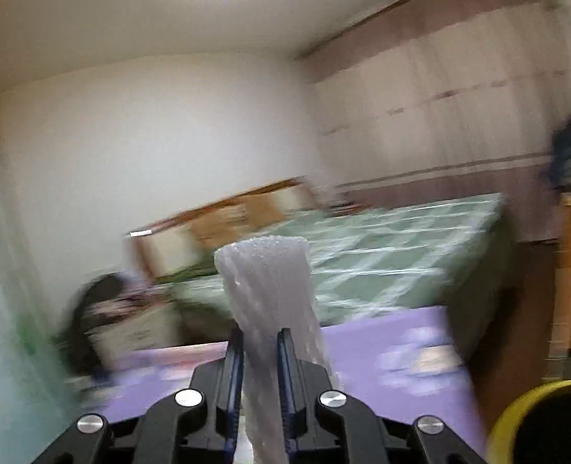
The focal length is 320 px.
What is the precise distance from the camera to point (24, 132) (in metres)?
1.800

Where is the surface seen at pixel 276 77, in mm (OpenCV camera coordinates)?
(-71, -1769, 3323)

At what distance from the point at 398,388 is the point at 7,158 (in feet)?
9.145

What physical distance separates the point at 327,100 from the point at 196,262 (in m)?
2.450

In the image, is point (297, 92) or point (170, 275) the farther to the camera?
point (297, 92)

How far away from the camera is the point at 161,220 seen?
248.1 centimetres

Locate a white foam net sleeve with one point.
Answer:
(271,293)

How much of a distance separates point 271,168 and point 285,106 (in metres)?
0.799

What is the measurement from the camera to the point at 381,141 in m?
3.179

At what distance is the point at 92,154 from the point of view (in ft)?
7.085

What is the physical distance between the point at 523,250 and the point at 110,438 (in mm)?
2982

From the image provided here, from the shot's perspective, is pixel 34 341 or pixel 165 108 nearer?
pixel 34 341

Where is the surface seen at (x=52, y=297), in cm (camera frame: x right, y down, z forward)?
(-175.1, 46.2, 187.7)

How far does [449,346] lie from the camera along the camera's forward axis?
38.7cm

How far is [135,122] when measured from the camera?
238.9 centimetres

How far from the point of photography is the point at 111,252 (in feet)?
7.234

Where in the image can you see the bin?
(570, 453)

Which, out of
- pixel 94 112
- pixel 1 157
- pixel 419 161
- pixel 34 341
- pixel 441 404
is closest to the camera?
pixel 441 404

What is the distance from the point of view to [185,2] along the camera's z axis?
193.9 centimetres
